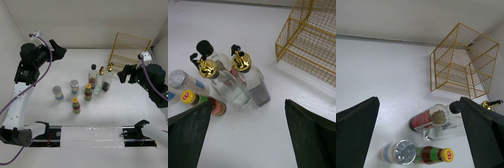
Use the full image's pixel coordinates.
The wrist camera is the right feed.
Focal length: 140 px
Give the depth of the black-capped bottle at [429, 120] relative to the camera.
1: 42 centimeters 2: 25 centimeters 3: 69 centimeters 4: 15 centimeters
1
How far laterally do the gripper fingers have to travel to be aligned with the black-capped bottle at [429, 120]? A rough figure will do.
Right: 2 centimeters.
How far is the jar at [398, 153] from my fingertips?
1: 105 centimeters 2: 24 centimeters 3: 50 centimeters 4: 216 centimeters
2
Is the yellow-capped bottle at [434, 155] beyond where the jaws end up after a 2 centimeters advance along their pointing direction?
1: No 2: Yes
1
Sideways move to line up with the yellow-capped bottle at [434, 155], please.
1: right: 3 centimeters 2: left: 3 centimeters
1
